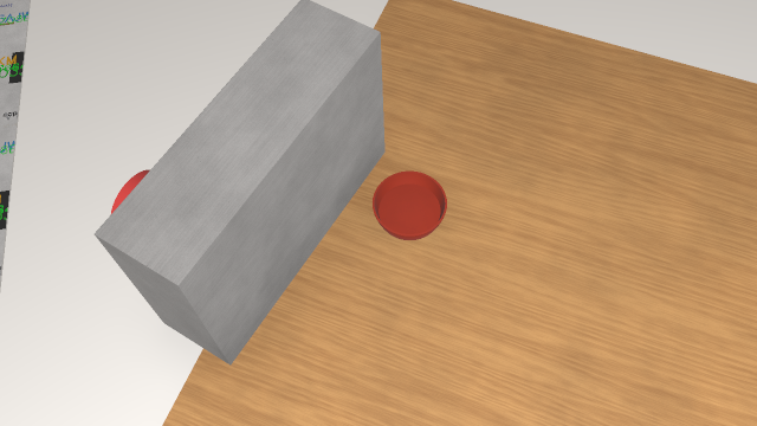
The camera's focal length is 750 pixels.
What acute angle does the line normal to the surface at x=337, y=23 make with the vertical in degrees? 0 deg
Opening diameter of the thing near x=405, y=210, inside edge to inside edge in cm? 5.4 cm
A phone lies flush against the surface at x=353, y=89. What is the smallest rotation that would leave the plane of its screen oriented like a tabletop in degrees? 90 deg
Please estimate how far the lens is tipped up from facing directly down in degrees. 29 deg
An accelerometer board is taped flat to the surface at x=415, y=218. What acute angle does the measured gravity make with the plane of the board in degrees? 90 deg
